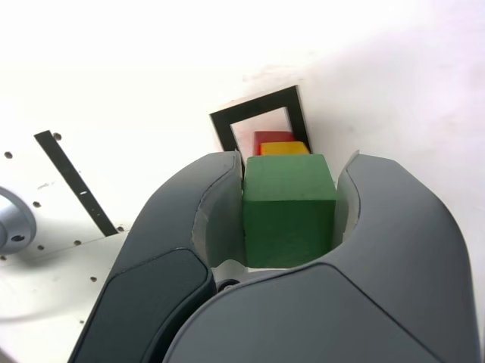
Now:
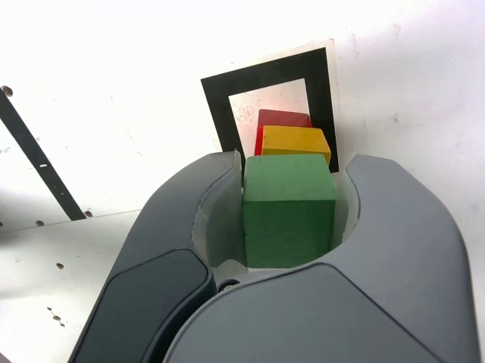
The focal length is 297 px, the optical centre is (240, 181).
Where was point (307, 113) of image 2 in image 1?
[290, 131]
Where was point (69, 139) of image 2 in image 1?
[106, 169]
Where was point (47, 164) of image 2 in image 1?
[86, 191]
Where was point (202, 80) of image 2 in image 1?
[210, 114]
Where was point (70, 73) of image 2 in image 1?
[108, 119]
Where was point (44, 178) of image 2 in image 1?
[83, 203]
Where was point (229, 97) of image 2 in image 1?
[231, 124]
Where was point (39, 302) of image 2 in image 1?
[74, 316]
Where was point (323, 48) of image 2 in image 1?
[295, 86]
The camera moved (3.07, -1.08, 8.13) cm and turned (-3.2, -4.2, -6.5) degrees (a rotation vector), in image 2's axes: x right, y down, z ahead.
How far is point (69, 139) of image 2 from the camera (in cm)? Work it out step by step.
Same point in image 1: (106, 169)
Lens distortion: small
Without the rotation = (106, 169) rotated by (3.2, 4.2, 6.5) degrees = (134, 139)
Shift in x = 134 - 69 = 65 px
Pixels from centre = 134 - 240 = -106 px
Depth = (focal length · move right - pixels from centre · move ahead) / shift = (297 · 3.07 - (-106) · 8.13) / 65 = (911.79 - (-861.78)) / 65 = 1773.57 / 65 = 27.3 cm
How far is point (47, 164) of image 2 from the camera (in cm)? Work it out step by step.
Same point in image 1: (86, 191)
Lens distortion: small
Without the rotation = (86, 191) rotated by (3.2, 4.2, 6.5) degrees = (113, 159)
Shift in x = 113 - 47 = 66 px
Pixels from centre = 113 - 240 = -127 px
Depth = (focal length · move right - pixels from centre · move ahead) / shift = (297 · 3.07 - (-127) · 8.13) / 66 = (911.79 - (-1032.51)) / 66 = 1944.3 / 66 = 29.5 cm
